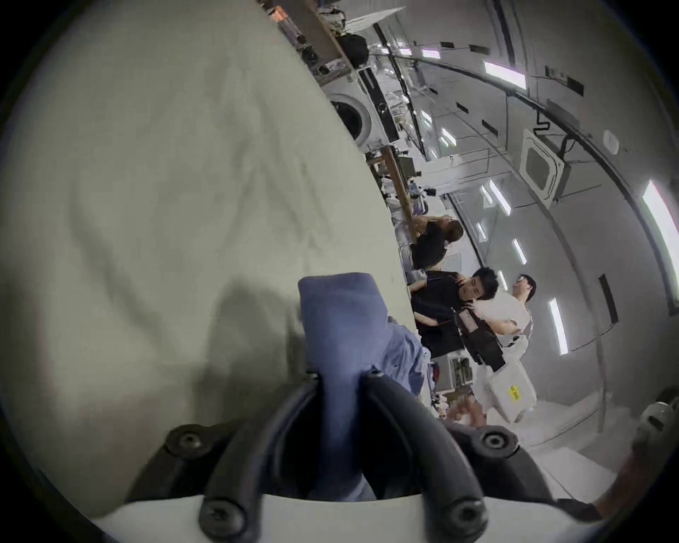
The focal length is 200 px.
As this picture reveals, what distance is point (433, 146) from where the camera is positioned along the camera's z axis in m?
5.982

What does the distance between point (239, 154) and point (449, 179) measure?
6.878 meters

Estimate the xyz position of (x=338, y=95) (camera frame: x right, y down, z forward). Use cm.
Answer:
(-0.5, -106.7, 90.7)

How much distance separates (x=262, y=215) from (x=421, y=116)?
8.829 m

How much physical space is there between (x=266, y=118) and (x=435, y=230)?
70.18 inches

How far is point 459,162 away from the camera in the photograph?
5077 mm

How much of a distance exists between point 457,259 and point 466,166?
3.247 meters

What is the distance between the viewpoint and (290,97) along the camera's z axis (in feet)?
0.914

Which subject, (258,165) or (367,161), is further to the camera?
(367,161)

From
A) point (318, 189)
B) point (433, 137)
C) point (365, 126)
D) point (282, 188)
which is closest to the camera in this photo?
point (282, 188)

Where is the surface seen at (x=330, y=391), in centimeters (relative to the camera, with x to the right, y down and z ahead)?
(-0.4, 5.6, 8.3)

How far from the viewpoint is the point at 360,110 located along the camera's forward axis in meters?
1.003

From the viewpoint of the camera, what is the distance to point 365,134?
115.7 centimetres

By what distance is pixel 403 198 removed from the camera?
1619 mm

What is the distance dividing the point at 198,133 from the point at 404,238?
1.921 meters

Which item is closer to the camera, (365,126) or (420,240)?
(365,126)

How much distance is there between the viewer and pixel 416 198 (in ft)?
6.531

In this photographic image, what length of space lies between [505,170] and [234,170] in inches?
277.41

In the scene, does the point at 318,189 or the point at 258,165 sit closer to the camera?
the point at 258,165

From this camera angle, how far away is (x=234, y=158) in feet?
0.452

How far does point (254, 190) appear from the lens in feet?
0.515

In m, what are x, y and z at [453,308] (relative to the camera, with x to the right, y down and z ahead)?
(0.800, 0.256, 1.265)

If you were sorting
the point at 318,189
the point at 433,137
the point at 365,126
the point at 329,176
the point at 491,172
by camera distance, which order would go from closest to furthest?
1. the point at 318,189
2. the point at 329,176
3. the point at 365,126
4. the point at 491,172
5. the point at 433,137
